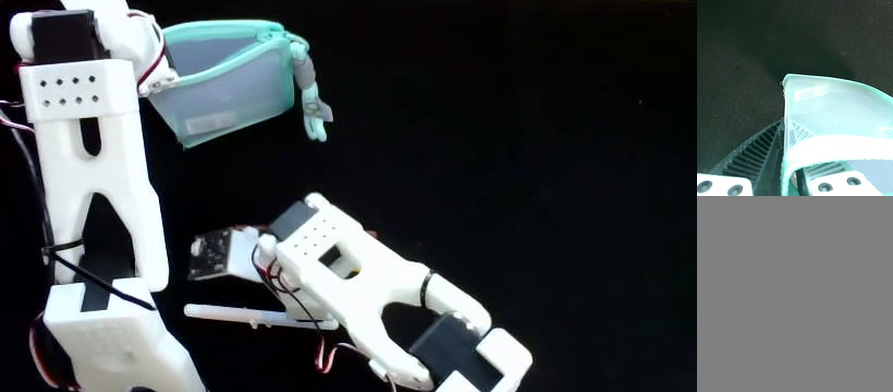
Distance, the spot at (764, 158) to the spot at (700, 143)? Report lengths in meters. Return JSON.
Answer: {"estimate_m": 0.172}
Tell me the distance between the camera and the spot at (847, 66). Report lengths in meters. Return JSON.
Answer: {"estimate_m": 0.227}
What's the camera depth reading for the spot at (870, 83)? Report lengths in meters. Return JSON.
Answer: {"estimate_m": 0.233}
